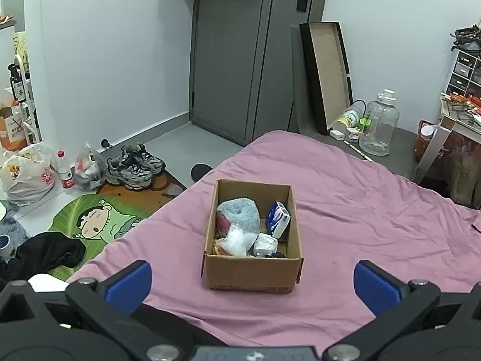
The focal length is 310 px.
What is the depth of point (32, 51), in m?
1.022
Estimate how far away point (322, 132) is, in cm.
111.0
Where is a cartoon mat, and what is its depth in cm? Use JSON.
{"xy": [95, 222], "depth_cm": 119.2}
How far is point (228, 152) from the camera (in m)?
1.761
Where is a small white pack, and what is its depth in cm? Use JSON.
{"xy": [266, 243], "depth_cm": 57.8}
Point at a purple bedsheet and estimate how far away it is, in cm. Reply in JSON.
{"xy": [361, 211], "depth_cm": 71.7}
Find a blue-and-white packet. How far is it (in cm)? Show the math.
Position in the image: (278, 218)
Edge pixels: (270, 235), (284, 206)
Size in pixels = sqrt((284 - 270)^2 + (235 - 206)^2) = 32 px
Real size ≈ 6.3 cm
Depth = focal length * real size / size in pixels = 310 * 6.3 / 32 = 61.0 cm
